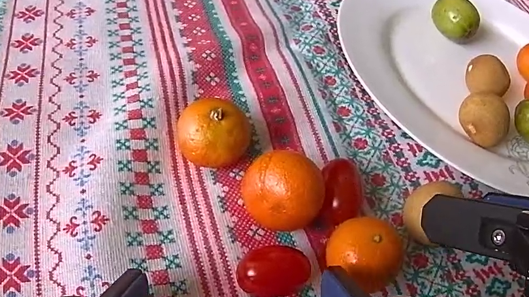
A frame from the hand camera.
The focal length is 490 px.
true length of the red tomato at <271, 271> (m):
0.027
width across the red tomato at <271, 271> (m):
0.018
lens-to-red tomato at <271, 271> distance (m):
0.168
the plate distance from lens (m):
0.268
